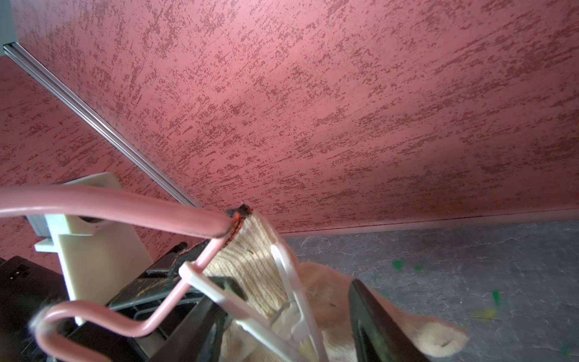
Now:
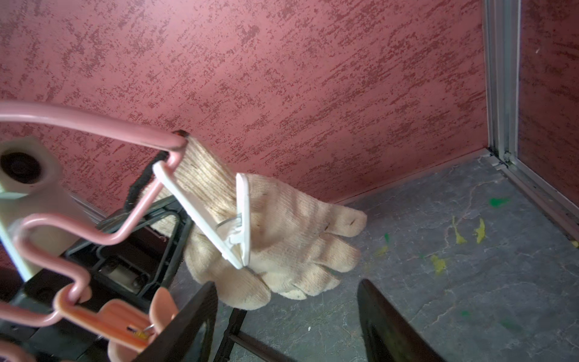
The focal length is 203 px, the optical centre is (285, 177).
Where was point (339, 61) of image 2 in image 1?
[475, 37]
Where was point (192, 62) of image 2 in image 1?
[263, 41]
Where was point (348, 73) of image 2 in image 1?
[486, 55]
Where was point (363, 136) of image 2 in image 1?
[483, 149]
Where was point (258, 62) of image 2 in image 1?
[346, 39]
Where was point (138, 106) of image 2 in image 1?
[206, 90]
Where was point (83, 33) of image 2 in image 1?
[159, 10]
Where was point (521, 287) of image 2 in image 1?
out of view
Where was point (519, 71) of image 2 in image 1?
out of view
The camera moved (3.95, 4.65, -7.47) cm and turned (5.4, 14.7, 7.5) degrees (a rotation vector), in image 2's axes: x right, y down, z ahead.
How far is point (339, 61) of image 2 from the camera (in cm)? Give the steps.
Match in image 1: (475, 37)
Lens distortion: small, but non-square pixels can throw off triangulation
Depth by eye ≈ 39.7 cm
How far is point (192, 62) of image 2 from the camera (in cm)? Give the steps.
Match in image 1: (263, 41)
Lens distortion: small, but non-square pixels can throw off triangulation
Depth by eye ≈ 41.3 cm
